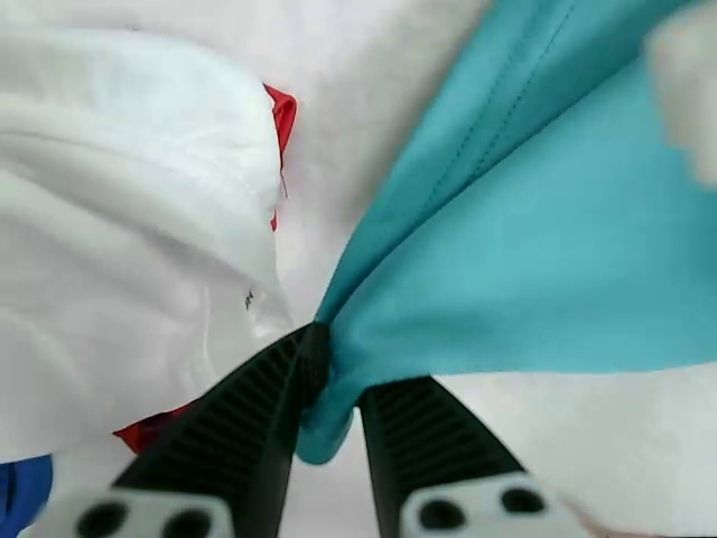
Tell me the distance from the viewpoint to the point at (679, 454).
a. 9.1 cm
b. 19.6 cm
b.
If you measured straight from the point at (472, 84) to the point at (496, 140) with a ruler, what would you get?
1.9 cm
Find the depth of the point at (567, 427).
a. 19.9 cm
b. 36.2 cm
a.
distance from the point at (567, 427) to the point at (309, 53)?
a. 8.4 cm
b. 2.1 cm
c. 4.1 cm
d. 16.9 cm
d.
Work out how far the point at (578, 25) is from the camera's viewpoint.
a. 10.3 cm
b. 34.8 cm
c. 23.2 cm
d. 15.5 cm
d.
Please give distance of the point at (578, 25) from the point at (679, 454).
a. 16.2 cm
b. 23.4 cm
a.
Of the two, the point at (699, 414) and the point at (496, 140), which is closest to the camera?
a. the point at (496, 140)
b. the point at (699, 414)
a.
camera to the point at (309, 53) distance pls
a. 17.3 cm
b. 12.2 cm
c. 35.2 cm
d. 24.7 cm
a.
